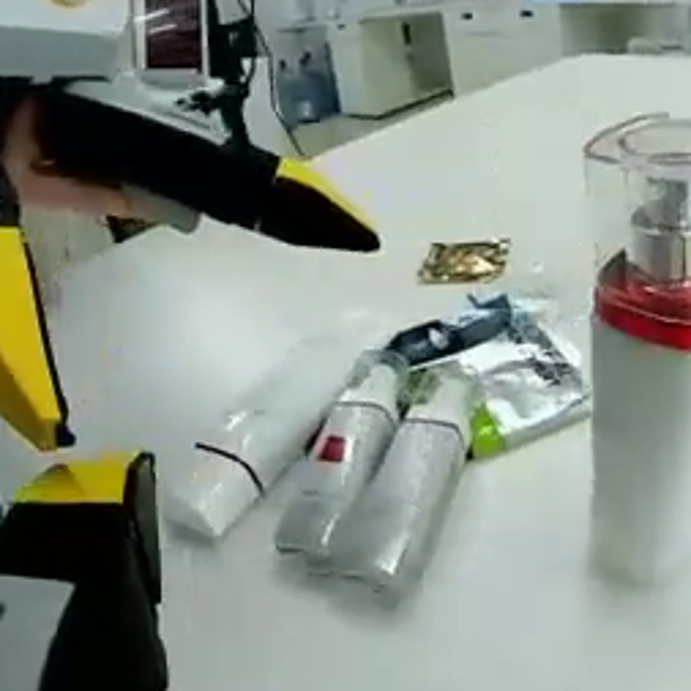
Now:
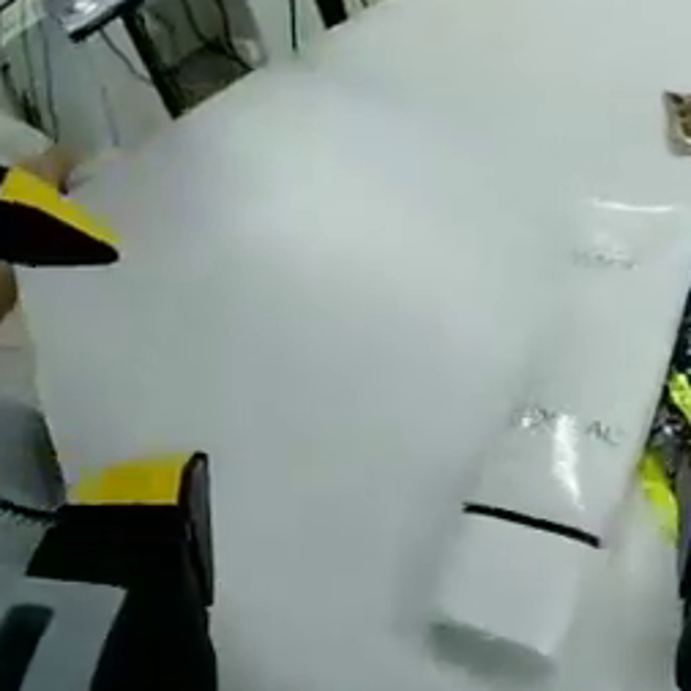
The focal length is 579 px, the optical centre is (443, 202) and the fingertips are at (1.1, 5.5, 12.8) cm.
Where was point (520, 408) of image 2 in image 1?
[234, 413]
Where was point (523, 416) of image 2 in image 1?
[235, 416]
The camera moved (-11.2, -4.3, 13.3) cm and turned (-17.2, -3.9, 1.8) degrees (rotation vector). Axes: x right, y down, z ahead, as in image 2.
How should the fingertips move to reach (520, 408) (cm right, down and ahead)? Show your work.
Same point in image 1: (234, 413)
Lens distortion: too large to triangulate
Estimated depth ~ 17.7 cm
Right of the camera ~ 2.5 cm
Down from the camera ~ 6.7 cm
From the fingertips = (right, down, depth) - fingertips = (2.5, 6.7, 17.7) - (1.1, 5.5, 12.8) = (1.4, 1.2, 4.9) cm
Between the fingers? no
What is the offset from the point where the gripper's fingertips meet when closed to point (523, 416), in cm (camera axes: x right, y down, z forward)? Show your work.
Same point in image 1: (235, 416)
Lens distortion: too large to triangulate
Estimated depth ~ 17.2 cm
Right of the camera ~ 2.5 cm
Down from the camera ~ 6.8 cm
From the fingertips = (right, down, depth) - fingertips = (2.5, 6.8, 17.2) - (1.1, 5.5, 12.8) = (1.4, 1.3, 4.4) cm
Between the fingers? no
